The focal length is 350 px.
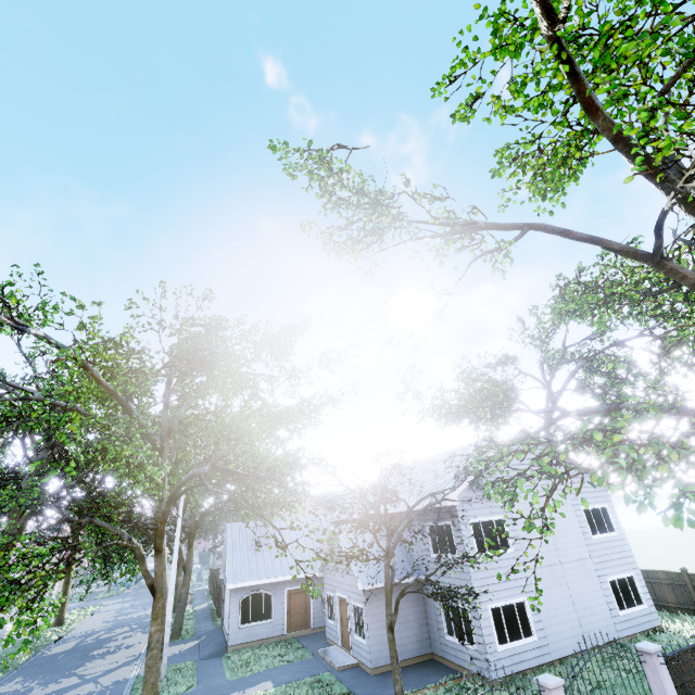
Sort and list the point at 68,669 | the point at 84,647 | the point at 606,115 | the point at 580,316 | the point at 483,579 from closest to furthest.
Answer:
the point at 606,115 → the point at 580,316 → the point at 483,579 → the point at 68,669 → the point at 84,647

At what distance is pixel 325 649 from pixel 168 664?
884 centimetres

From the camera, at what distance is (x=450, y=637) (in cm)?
1452

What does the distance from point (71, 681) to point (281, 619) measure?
35.2 ft

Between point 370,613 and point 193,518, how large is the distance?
57.5ft

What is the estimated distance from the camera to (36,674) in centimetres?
1942

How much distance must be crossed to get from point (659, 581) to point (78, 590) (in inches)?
2772

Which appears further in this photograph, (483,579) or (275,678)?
(275,678)

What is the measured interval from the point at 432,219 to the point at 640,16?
461 centimetres

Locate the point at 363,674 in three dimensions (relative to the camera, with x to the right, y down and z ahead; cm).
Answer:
(66, 1365, 1449)

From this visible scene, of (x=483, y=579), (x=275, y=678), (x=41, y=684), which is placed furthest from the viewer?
(x=41, y=684)

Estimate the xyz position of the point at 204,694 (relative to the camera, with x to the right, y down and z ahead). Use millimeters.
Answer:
(-5975, 14516, 14539)

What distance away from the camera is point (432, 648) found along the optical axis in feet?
50.8

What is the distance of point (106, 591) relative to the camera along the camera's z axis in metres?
53.4

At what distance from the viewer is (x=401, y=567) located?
1662cm

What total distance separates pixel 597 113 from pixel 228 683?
23.4 meters

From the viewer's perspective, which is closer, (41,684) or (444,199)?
(444,199)

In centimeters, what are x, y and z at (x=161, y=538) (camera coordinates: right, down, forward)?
(-637, 652, 1189)

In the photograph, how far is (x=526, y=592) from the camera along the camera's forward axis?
14.3m

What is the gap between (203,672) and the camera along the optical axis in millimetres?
16906

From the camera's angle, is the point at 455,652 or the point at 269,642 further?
the point at 269,642

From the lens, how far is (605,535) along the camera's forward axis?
674 inches

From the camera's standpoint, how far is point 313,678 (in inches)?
577
